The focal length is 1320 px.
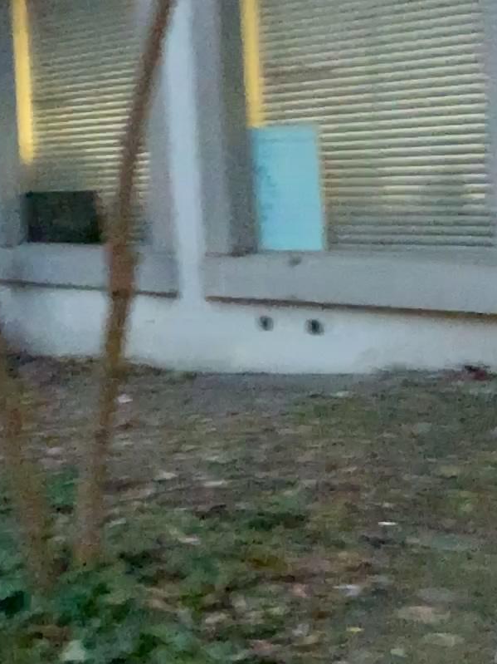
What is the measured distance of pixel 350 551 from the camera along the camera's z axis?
11.5 feet

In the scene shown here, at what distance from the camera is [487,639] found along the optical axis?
9.74 feet

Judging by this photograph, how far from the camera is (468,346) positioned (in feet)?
16.9

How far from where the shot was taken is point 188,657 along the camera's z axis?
9.28 ft

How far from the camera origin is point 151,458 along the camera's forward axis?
434cm

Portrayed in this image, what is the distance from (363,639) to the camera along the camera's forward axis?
299 cm

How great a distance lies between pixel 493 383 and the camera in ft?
16.7

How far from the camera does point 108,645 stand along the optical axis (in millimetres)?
2847
